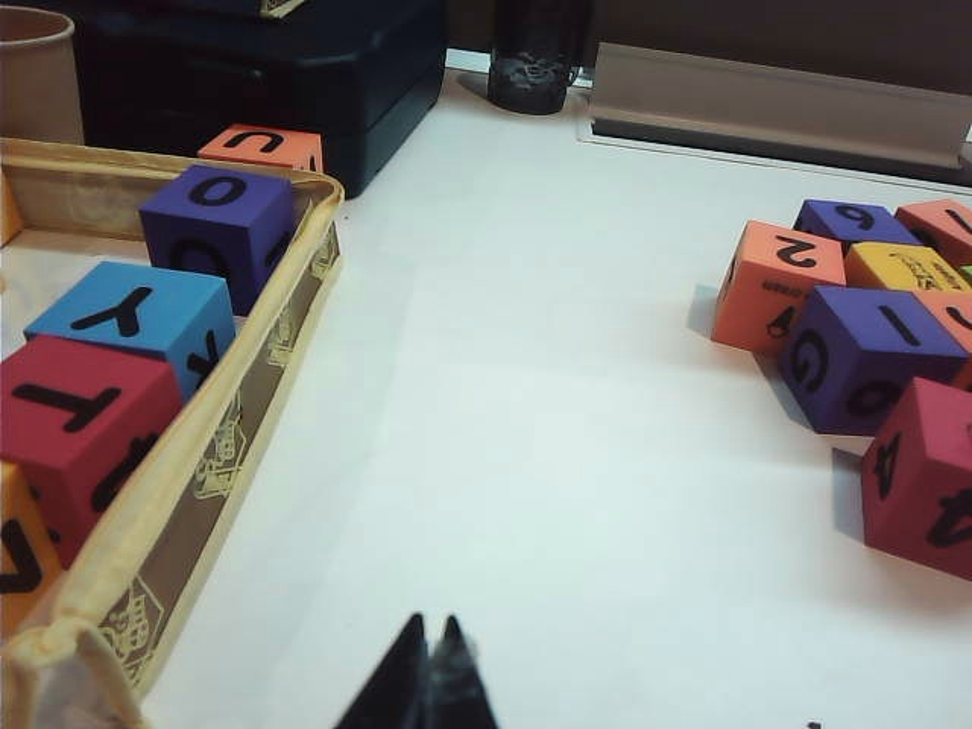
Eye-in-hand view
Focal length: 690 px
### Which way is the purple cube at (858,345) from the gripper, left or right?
right

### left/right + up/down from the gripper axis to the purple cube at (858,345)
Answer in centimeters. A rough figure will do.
right: 16 and down: 6

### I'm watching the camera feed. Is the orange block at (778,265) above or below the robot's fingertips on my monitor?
above

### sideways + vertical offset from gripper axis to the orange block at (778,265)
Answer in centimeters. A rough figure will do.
right: 14 and down: 4

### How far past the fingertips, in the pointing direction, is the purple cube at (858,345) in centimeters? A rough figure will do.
20

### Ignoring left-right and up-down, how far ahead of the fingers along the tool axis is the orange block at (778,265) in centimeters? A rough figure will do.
26

